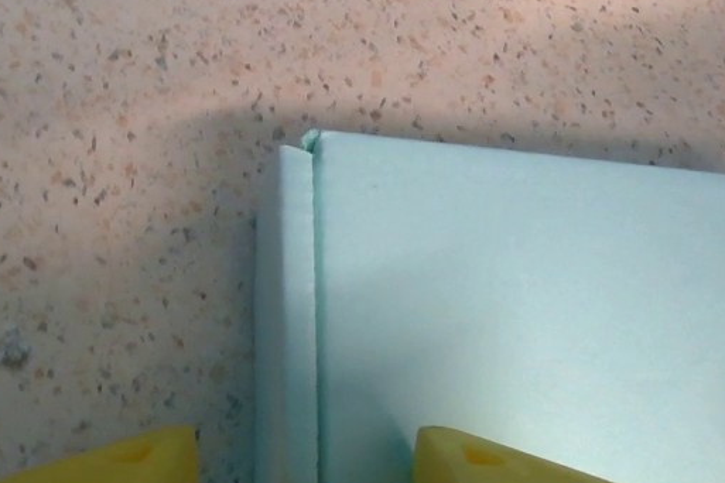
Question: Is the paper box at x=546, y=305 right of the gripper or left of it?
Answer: For the paper box at x=546, y=305, it's right.

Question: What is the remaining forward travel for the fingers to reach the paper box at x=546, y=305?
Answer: Around 2.6 centimetres to go.

